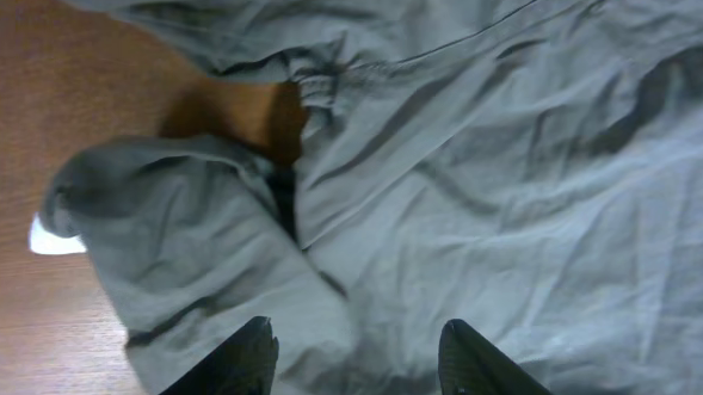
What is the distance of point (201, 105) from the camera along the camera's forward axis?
22.4 centimetres

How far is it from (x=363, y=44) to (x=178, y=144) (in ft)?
0.320

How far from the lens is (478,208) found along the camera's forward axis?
0.199m

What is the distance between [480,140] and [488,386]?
14.4 cm

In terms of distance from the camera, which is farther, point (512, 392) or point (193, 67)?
point (193, 67)

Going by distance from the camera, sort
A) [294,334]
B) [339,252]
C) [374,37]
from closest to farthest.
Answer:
[374,37] < [339,252] < [294,334]

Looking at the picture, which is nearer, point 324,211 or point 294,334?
point 324,211

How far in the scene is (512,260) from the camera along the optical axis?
216 millimetres

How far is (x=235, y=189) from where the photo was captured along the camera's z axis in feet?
0.593

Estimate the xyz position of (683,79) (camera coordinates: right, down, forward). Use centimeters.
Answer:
(15.2, -5.4, 17.3)

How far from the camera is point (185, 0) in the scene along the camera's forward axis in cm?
19.2

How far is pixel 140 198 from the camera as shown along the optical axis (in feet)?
0.582

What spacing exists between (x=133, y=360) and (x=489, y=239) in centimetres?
19.7

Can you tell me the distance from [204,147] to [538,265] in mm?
187

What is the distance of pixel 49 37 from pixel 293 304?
21.4 centimetres

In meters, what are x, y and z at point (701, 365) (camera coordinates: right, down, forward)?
(0.187, 0.090, 0.204)

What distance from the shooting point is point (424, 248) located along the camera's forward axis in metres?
0.224

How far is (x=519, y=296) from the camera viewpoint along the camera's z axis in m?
0.221

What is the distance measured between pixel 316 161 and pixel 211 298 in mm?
85

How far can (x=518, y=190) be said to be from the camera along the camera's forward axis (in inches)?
7.55

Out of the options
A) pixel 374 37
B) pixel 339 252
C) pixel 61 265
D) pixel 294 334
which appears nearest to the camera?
pixel 374 37

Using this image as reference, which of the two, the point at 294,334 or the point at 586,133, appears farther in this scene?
the point at 294,334

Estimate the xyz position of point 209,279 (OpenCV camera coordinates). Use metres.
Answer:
(-0.067, 0.039, 0.184)
